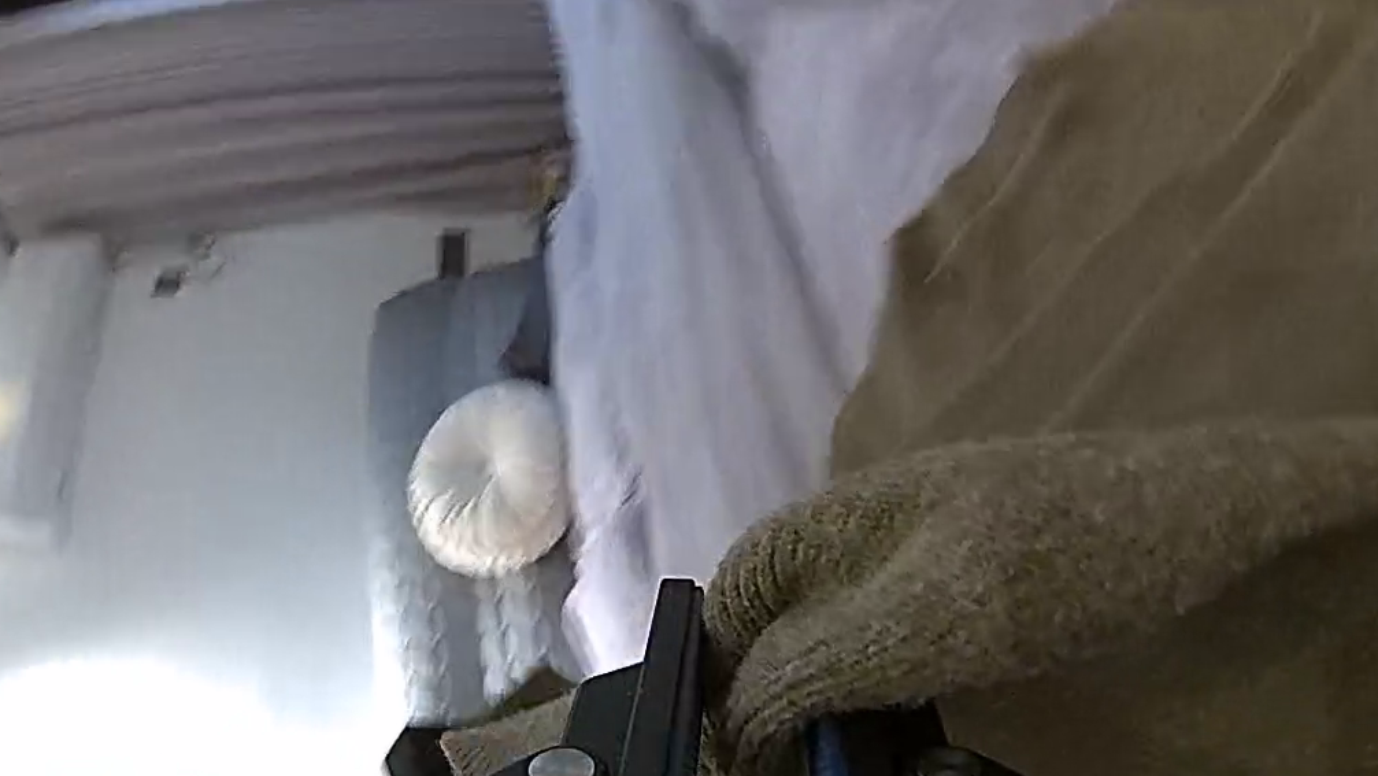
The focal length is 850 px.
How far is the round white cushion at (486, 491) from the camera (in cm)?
175.4
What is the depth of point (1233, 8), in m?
0.176
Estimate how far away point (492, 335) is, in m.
1.900
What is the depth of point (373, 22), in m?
1.825
